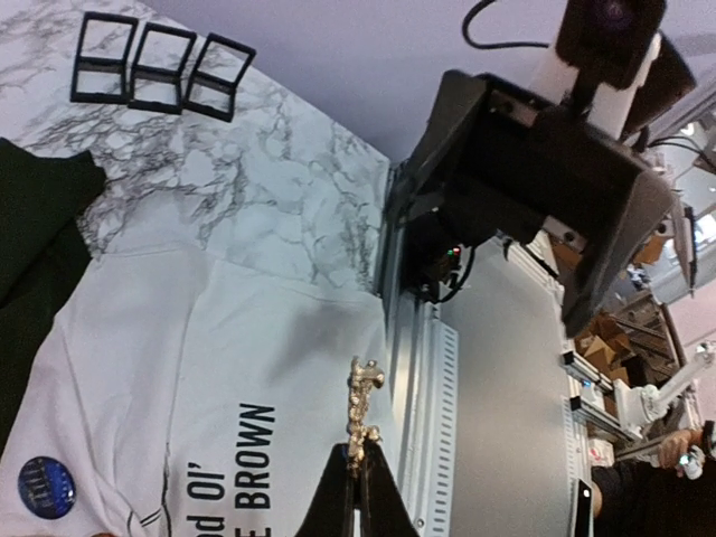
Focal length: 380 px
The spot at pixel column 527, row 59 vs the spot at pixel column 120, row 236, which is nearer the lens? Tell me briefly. The spot at pixel column 120, row 236 is closer to the camera.
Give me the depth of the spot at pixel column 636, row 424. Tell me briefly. Looks like 759 millimetres.
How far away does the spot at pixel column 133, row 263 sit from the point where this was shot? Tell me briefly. It's roughly 283 millimetres from the lens.
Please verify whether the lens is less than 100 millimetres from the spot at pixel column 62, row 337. No
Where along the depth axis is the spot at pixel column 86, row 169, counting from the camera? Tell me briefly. The camera is 282 millimetres from the spot at pixel column 86, row 169.
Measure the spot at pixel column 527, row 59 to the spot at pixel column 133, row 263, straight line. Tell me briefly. approx 619 millimetres
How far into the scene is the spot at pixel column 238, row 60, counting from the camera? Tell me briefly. About 531 millimetres from the camera.
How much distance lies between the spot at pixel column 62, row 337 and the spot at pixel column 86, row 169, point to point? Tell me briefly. Roughly 157 millimetres in a straight line.
